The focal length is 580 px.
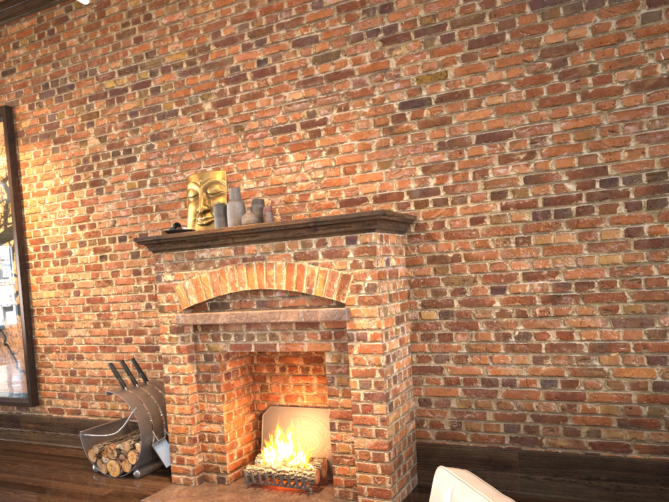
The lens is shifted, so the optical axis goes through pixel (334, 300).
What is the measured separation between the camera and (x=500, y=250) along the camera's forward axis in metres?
3.80

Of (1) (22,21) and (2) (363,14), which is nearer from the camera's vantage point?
(2) (363,14)

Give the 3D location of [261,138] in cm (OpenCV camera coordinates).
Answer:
(-57, -126, 453)

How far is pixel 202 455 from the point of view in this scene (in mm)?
4430

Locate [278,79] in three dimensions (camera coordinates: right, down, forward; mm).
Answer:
(-427, -1688, 4424)

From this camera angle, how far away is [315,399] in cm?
444

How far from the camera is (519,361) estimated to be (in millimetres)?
3789

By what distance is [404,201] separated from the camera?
406cm

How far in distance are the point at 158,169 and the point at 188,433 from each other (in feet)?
7.43

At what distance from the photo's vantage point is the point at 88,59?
5.27 m

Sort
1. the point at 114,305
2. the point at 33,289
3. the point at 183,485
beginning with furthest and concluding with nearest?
the point at 33,289 → the point at 114,305 → the point at 183,485

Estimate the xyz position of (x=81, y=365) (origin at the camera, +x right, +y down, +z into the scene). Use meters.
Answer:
(-2.43, 0.62, 5.58)

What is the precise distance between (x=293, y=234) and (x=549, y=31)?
79.9 inches

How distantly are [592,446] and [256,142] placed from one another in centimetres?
323

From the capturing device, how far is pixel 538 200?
367cm

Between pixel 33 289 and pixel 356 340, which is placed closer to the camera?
pixel 356 340

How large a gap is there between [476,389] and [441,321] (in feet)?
1.71

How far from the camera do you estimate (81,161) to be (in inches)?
212

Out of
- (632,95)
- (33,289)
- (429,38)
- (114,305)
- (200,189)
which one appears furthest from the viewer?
(33,289)

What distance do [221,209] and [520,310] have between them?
2328mm

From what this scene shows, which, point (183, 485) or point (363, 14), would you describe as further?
point (183, 485)

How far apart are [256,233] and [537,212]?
1831 millimetres

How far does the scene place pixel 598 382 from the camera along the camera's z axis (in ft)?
11.8
